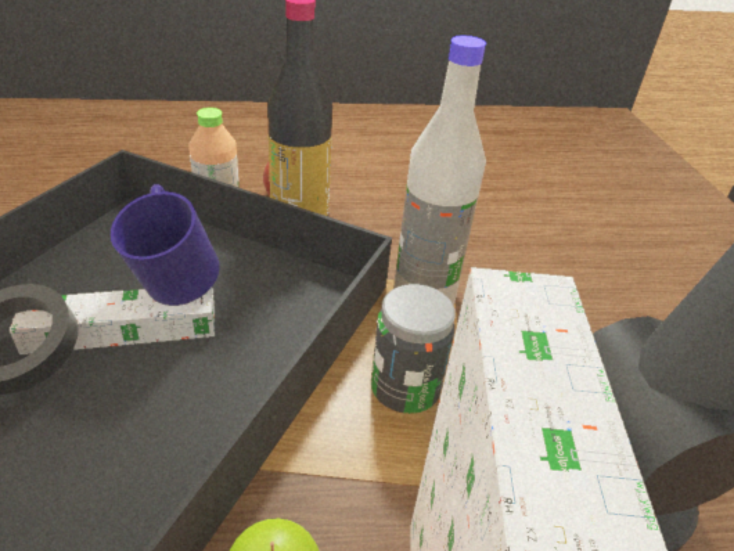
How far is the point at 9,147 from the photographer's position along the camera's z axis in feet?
2.982

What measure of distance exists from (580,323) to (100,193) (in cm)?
67.3

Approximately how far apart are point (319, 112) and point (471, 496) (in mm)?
485

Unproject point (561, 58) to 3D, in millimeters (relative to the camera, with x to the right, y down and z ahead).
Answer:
(377, -421, 1123)

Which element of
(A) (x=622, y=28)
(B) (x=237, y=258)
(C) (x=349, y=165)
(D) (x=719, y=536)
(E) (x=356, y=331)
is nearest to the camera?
(D) (x=719, y=536)

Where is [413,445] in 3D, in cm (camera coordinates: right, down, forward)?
(4.2, 15.6, 54.2)

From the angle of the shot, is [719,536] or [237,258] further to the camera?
[237,258]

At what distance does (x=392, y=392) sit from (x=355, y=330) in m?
0.115

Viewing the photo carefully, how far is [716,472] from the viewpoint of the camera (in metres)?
0.407

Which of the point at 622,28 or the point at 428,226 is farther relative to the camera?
the point at 622,28

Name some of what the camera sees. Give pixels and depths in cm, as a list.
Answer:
- mug (158, 233): 61.5 cm
- jar (412, 348): 50.7 cm
- bottle (299, 118): 63.7 cm

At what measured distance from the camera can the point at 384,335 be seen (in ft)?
1.700

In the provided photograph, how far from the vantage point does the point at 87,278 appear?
26.69 inches

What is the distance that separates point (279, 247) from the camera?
0.745 meters

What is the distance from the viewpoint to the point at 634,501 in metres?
0.213

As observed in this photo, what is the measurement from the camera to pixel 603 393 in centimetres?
25.0

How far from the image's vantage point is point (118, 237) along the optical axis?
559 millimetres

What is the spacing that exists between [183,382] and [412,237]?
0.276 m
